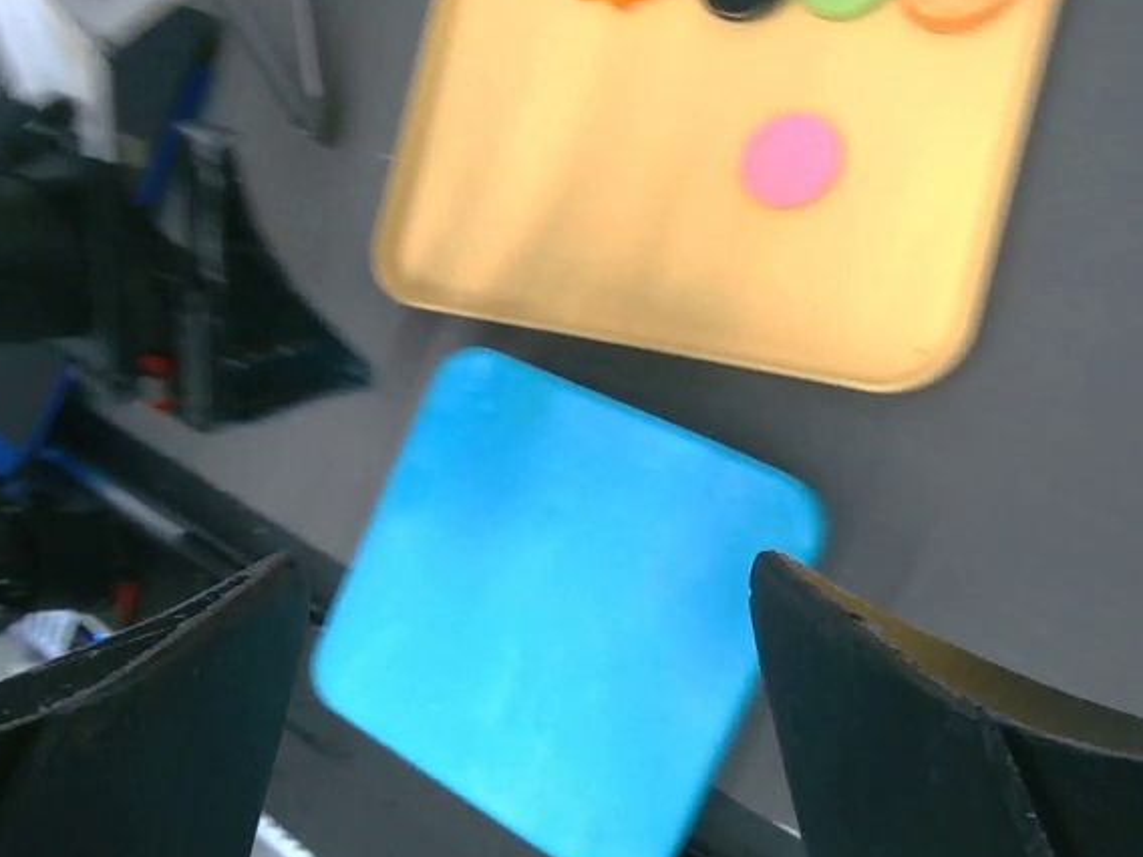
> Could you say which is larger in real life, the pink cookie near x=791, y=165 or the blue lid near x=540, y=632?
The blue lid.
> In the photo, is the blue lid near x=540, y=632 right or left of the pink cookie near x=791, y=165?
Left.
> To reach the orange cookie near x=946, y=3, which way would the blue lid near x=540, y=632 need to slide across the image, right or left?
Right.
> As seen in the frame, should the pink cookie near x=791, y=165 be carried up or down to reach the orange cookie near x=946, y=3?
Up.
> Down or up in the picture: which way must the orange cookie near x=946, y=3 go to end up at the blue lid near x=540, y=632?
Down.
